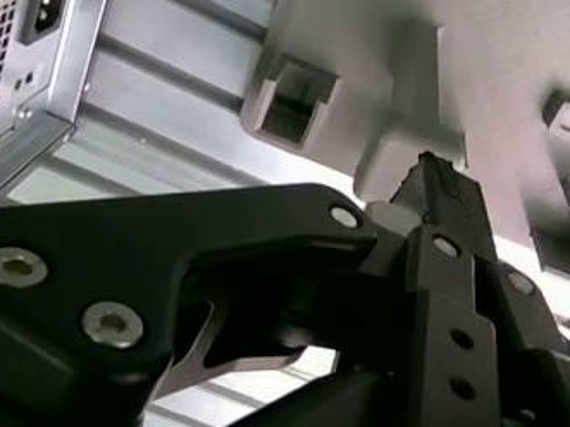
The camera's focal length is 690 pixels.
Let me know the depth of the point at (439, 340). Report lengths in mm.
91 mm
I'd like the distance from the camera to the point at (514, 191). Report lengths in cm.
35.4 cm
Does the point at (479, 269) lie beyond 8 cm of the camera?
yes
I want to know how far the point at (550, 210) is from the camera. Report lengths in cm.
35.7 cm
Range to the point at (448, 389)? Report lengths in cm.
8.2 cm
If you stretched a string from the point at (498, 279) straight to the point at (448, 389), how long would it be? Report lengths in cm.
4.7 cm
